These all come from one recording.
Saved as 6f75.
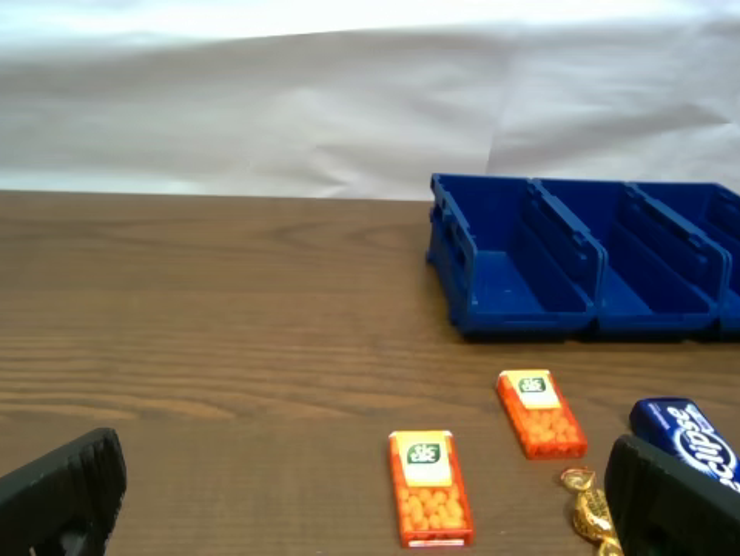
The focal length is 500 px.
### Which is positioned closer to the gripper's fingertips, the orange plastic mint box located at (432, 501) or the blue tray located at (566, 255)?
The orange plastic mint box.

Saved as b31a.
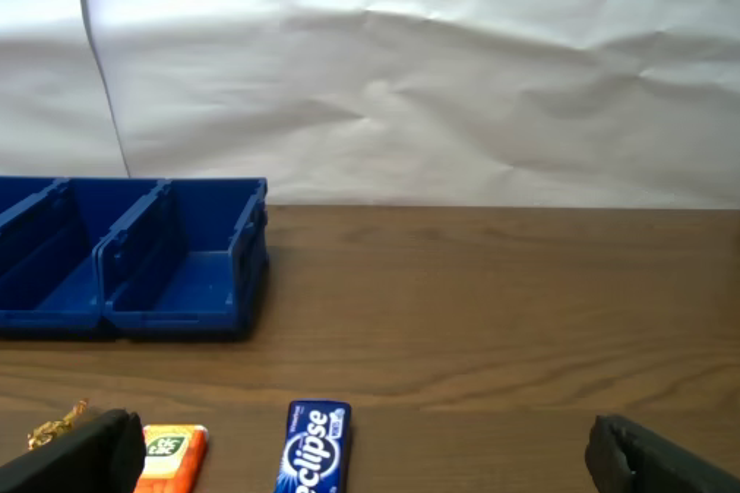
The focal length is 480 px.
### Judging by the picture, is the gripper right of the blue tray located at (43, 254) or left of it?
Right.

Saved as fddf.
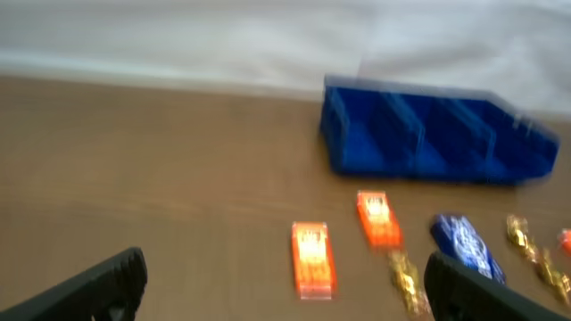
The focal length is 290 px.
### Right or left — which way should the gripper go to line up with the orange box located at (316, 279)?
Right.

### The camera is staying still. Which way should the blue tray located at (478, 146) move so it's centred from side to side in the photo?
Left.

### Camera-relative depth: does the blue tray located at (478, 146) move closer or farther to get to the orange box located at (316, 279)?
Closer.

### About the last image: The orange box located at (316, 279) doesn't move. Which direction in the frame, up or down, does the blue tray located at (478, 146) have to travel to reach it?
Down.

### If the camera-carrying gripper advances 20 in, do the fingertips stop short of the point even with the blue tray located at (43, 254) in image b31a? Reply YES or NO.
NO.

